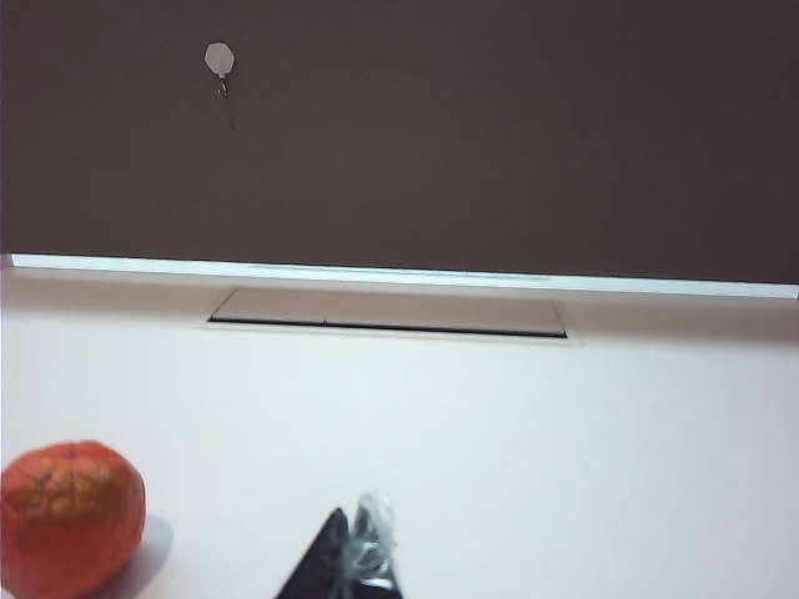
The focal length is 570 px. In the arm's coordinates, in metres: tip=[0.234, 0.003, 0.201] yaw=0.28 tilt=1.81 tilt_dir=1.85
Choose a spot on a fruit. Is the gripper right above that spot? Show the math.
Fruit: pixel (73, 496)
Going straight down, the gripper lands: below the picture
Error right in the picture ≈ -0.147 m
Error up in the picture ≈ 0.140 m
Picture right, in the arm's axes = (cos(yaw), sin(yaw)) = (cos(0.28), sin(0.28)) = (0.961, 0.276)
Picture up, in the arm's axes = (-sin(yaw), cos(yaw)) = (-0.276, 0.961)
Move = error right · picture right + error up · picture up = -0.147 · (0.961, 0.276) + 0.140 · (-0.276, 0.961) = (-0.180, 0.094) m
New position = tip + move = (0.234, 0.003) + (-0.180, 0.094) = (0.054, 0.097) m
Distance to move = √((-0.180)² + 0.094²) = 0.203 m
Lined up (within 0.02 m)? 0.203 ≥ 0.02, so no
